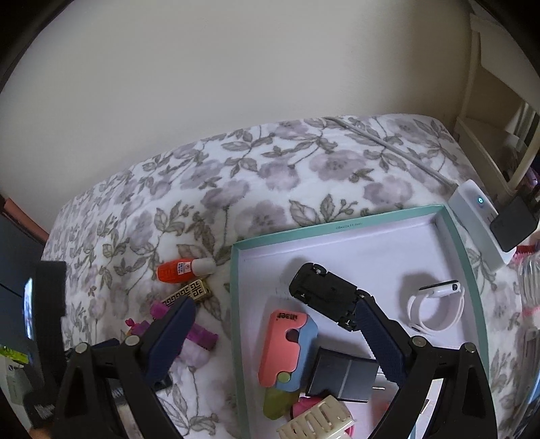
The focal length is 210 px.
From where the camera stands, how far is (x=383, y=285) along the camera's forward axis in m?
0.171

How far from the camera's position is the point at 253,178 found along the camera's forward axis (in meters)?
0.273

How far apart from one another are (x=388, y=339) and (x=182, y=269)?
206 millimetres

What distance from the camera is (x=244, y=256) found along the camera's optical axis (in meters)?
0.212

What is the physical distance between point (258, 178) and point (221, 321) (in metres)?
0.185

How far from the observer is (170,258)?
9.57 inches

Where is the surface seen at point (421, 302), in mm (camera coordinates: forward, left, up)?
(139, -126, -55)

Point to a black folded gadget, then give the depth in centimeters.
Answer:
(336, 373), 12.4 centimeters

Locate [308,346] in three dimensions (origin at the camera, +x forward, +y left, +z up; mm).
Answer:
(148, -28, -87)

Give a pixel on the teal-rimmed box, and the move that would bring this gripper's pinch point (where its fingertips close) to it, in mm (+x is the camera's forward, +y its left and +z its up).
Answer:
[338,227], offset (59, -59, 46)

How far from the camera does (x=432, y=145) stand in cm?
23.9

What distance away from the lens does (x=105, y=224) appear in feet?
1.073

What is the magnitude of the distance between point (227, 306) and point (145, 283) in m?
0.130

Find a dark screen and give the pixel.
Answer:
(30, 311)

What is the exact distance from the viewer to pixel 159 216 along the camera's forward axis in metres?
0.285

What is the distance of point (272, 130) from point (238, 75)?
0.392 ft

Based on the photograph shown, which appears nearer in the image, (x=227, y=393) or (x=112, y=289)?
(x=227, y=393)

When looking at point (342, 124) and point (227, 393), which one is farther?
point (342, 124)

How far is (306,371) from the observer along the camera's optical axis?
0.457 feet

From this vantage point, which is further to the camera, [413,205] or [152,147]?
[152,147]

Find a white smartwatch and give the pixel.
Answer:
(435, 307)

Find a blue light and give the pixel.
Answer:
[481, 200]

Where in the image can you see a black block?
(515,223)
